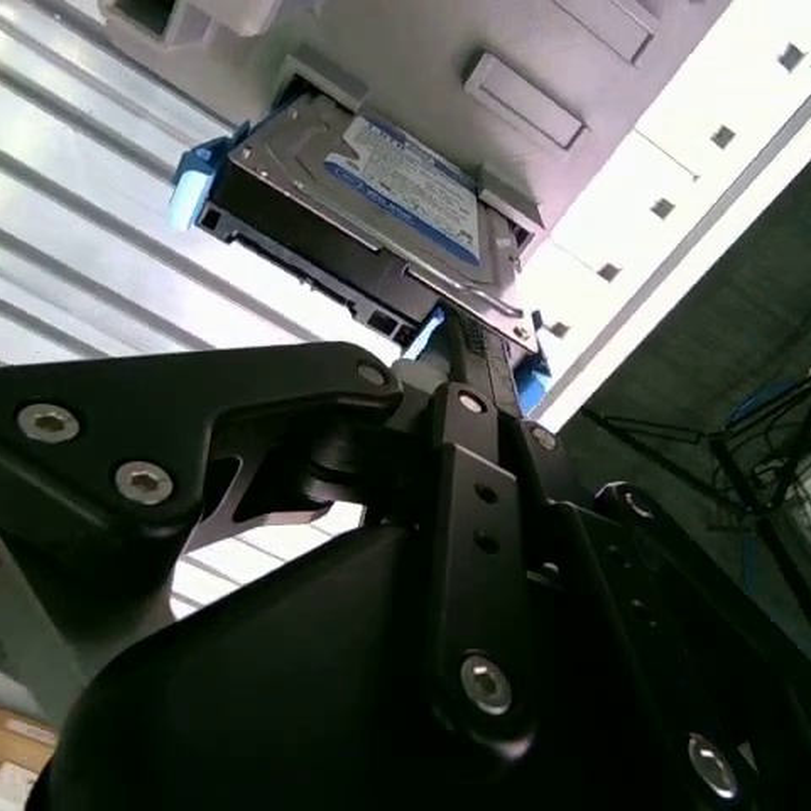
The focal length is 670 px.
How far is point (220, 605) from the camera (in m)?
0.070
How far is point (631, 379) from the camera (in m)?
1.278
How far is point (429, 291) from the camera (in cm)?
18.7
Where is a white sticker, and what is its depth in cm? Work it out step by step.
Pixel: (406, 178)
Edges: (345, 138), (477, 226)
Size in the image = √((477 − 345)² + (226 − 138)²) = 159 px
True size ≈ 5.6 cm
Distance = focal length × true size / size in the image = 670 × 5.6 / 159 = 23.6 cm
